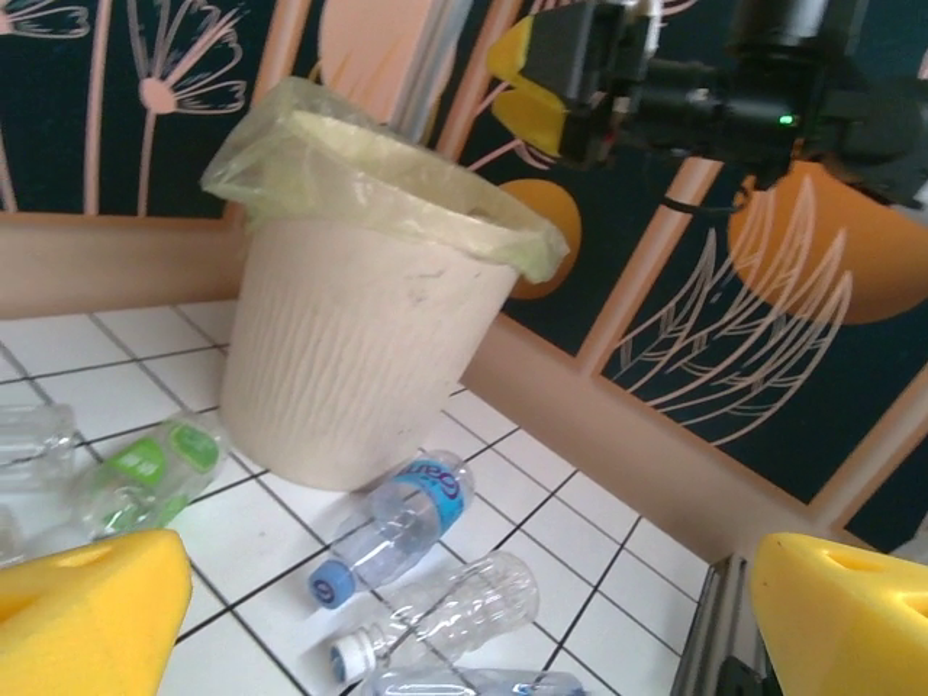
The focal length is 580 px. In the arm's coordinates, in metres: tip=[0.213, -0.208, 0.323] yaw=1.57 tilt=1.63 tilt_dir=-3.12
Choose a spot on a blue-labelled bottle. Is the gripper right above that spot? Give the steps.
Blue-labelled bottle: at (408, 514)
Where the gripper would land: below the image
Gap right in the image ≈ 0.051 m
Gap up in the image ≈ 0.317 m
Image right, in the arm's axes = (cos(yaw), sin(yaw)) = (cos(1.57), sin(1.57)) = (0.001, 1.000)
Image up, in the arm's axes = (-sin(yaw), cos(yaw)) = (-1.000, 0.001)
Move = gap right × image right + gap up × image up = 0.051 × (0.001, 1.000) + 0.317 × (-1.000, 0.001) = (-0.317, 0.051) m
Target = tip + move = (0.213, -0.208) + (-0.317, 0.051) = (-0.104, -0.157) m
Length of the move = √((-0.317)² + 0.051²) = 0.321 m
Lined up (within 0.02 m)? 0.321 ≥ 0.02, so no
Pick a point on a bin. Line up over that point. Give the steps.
Bin: at (387, 254)
Where the gripper would land: below the image
Gap right in the image ≈ -0.041 m
Gap up in the image ≈ 0.357 m
Image right, in the arm's axes = (cos(yaw), sin(yaw)) = (cos(1.57), sin(1.57)) = (0.001, 1.000)
Image up, in the arm's axes = (-sin(yaw), cos(yaw)) = (-1.000, 0.001)
Move = gap right × image right + gap up × image up = -0.041 × (0.001, 1.000) + 0.357 × (-1.000, 0.001) = (-0.357, -0.041) m
Target = tip + move = (0.213, -0.208) + (-0.357, -0.041) = (-0.144, -0.249) m
Length of the move = √((-0.357)² + (-0.041)²) = 0.359 m
Lined up before moving (within 0.02 m)? 0.359 ≥ 0.02, so no
